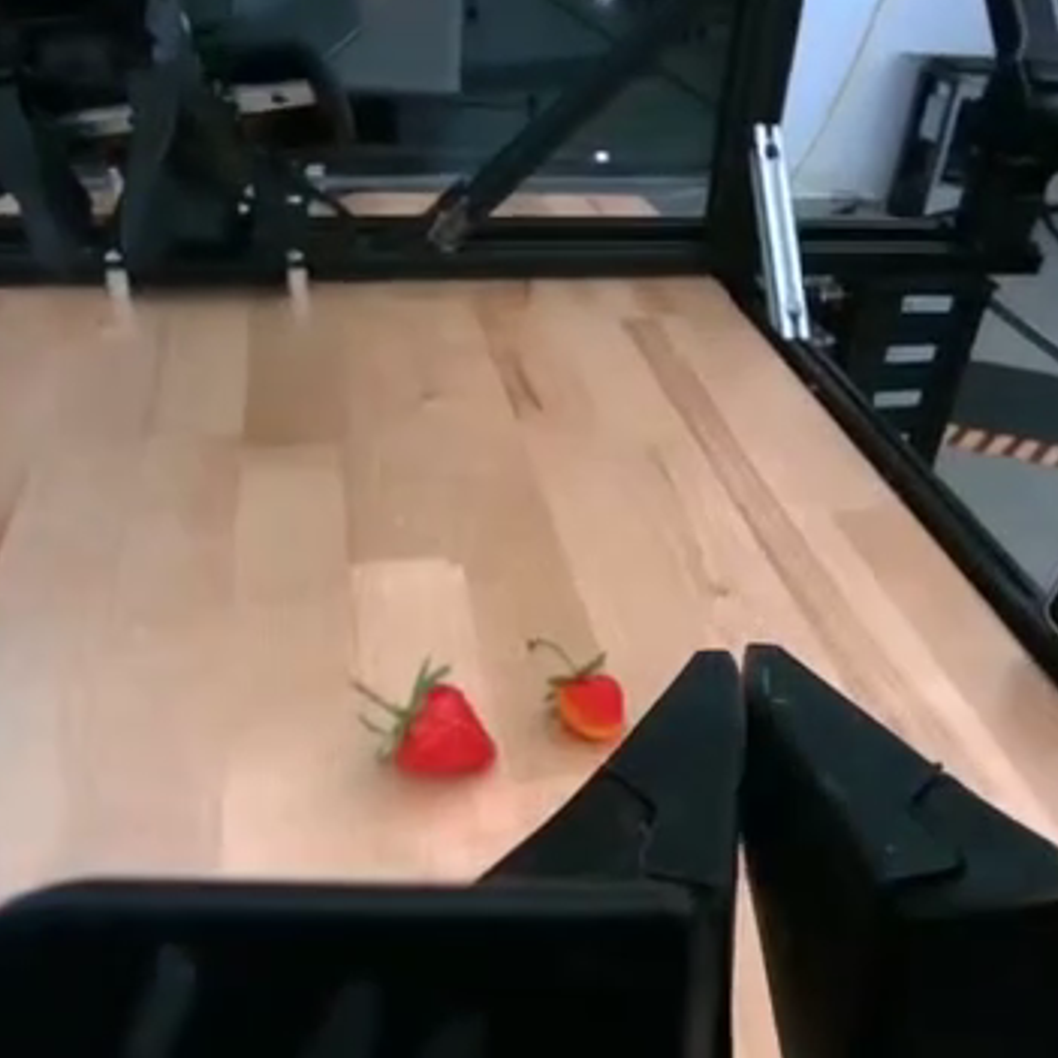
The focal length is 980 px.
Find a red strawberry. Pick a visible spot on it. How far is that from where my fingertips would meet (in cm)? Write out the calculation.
Where the fingertips would meet: at (732, 698), depth ≈ 11.0 cm
Red strawberry: at (441, 746), depth ≈ 32.8 cm
Forward = object depth − fingertip depth = 32.8 − 11.0 = 21.8 cm
Right of the fingertips ≈ -7.7 cm
Down from the fingertips ≈ 5.4 cm
Straight-line distance = √(forward² + right² + down²) = √(21.8² + (-7.7)² + 5.4²) = 23.7 cm
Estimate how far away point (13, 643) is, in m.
0.37
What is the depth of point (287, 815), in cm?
32.4
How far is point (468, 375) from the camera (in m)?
0.58
